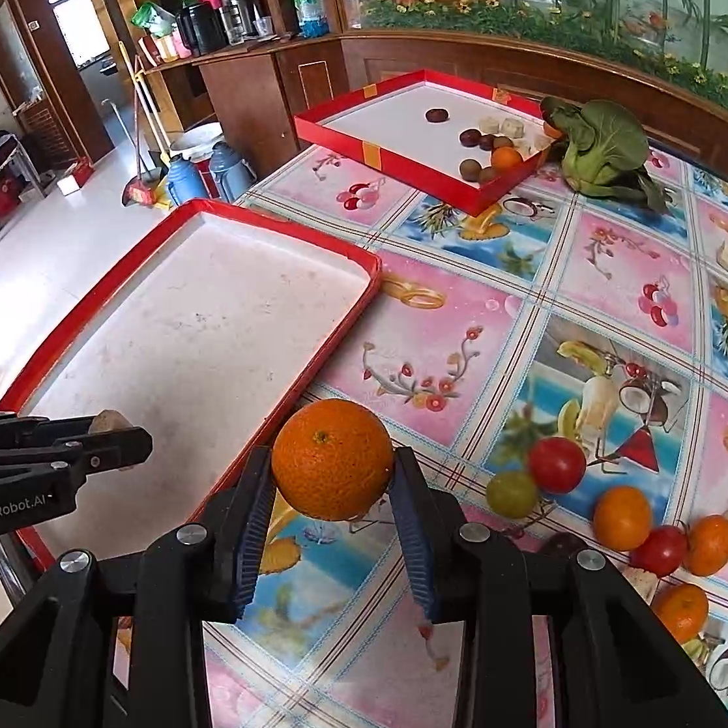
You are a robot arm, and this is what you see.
Q1. Checking: how far is the red tomato near (555,460) from my camera right now?
A. 3 inches
B. 14 inches
C. 7 inches
D. 2 inches
A1. C. 7 inches

Q2. How far away does the orange near (331,454) sit from the point where this was shot?
A. 4 inches
B. 7 inches
A2. A. 4 inches

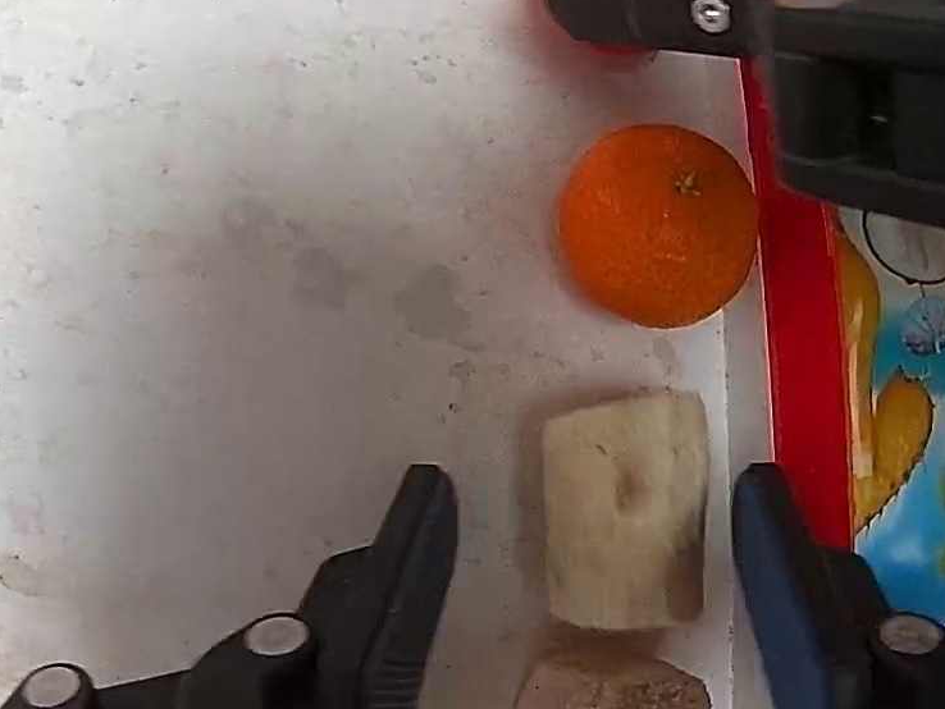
Q3. Checking: how far is the red-rimmed white tray near (144,113) from my camera right now?
A. 15 inches
B. 5 inches
C. 8 inches
A3. B. 5 inches

Q4. How far away does the pale fruit chunk near (628,466) sit from the point where this was shot?
A. 5 inches
B. 7 inches
A4. A. 5 inches

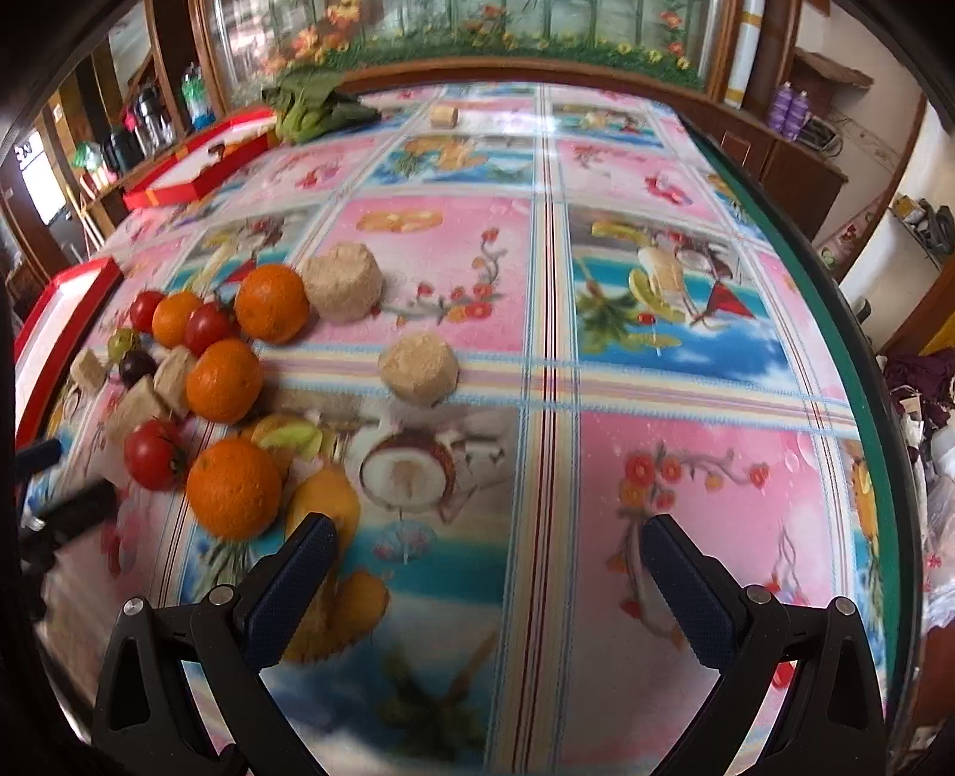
Q5. Checking: how far is the pale chunk near (419,368) from my camera right now? No need to be exact.
A5. 5 inches

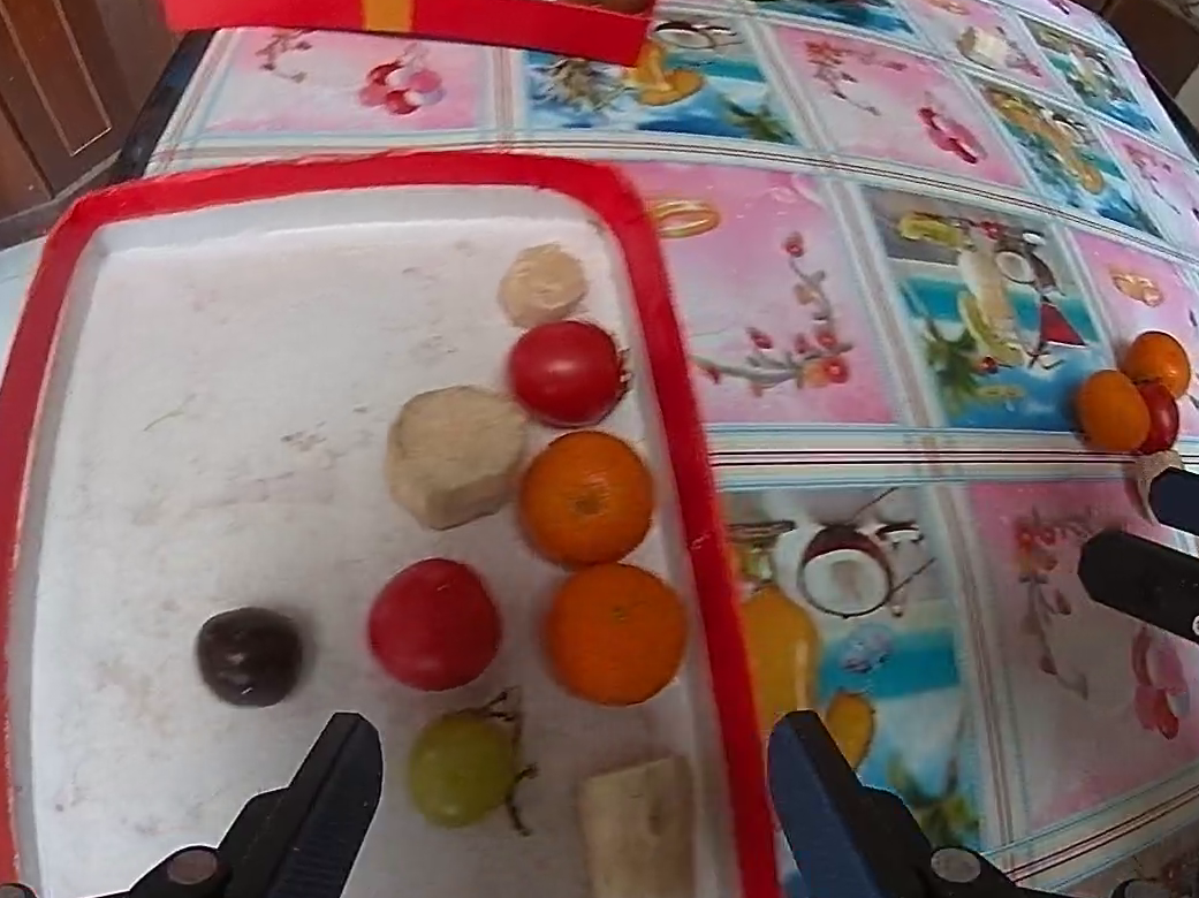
Q6. Checking: how far is the red-rimmed tray near (150,476) from my camera right now?
A. 7 inches
B. 13 inches
A6. A. 7 inches

